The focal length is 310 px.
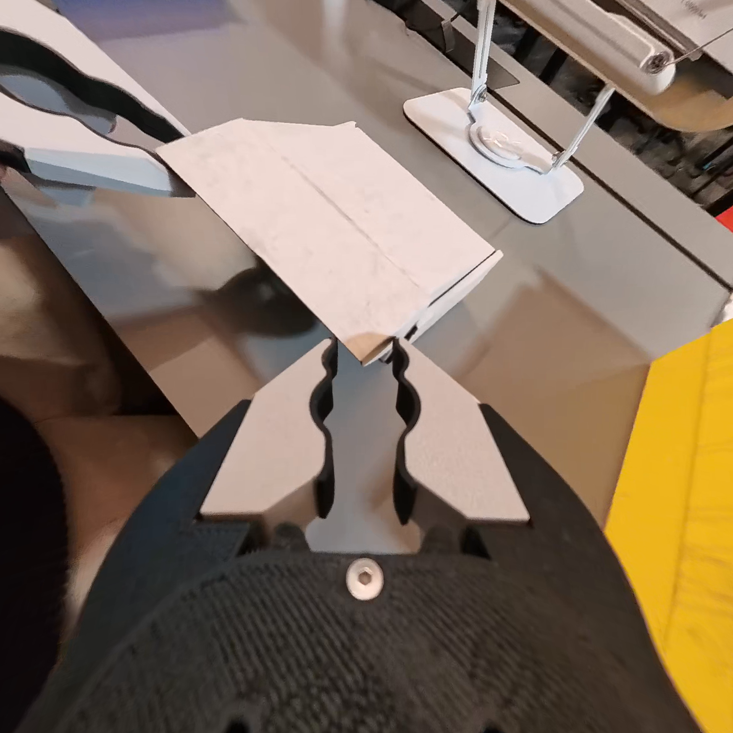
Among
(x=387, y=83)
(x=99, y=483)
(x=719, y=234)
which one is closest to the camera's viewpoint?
(x=99, y=483)

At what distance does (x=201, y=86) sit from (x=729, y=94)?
42.3 cm

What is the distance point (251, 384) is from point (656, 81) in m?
0.354

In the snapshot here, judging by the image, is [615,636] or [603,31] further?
[603,31]

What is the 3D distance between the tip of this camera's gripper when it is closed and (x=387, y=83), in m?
0.420

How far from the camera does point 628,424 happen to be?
0.844ft

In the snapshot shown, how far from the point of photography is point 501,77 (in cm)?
50.3

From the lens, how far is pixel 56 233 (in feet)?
0.641

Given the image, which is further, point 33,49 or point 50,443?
point 50,443

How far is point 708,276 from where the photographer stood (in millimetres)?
406

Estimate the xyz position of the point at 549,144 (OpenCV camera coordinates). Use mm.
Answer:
(265, -322, 446)

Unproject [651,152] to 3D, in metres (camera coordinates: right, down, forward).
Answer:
(2.365, -1.778, 2.555)

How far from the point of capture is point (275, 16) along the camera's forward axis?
385mm

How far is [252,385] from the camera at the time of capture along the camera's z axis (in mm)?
189

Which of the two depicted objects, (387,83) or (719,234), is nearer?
(387,83)

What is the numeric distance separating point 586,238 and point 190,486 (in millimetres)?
458

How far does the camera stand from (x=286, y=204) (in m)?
0.158

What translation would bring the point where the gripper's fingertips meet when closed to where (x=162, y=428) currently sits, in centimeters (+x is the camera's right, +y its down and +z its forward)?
(-16.2, 6.4, 9.1)

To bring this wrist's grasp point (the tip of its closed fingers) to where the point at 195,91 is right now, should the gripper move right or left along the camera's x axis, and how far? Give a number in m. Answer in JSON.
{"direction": "left", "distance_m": 0.160}

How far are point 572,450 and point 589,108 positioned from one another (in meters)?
3.732

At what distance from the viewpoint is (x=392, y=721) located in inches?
1.46

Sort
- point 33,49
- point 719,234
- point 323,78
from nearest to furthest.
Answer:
1. point 33,49
2. point 323,78
3. point 719,234

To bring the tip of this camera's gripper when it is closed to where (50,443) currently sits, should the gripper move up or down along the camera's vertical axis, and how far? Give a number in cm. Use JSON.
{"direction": "down", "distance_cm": 6.7}

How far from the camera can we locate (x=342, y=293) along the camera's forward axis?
0.477 ft

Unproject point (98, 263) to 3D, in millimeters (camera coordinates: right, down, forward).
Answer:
(-170, -65, 195)

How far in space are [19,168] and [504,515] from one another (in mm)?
219

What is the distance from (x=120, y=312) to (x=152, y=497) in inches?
6.65
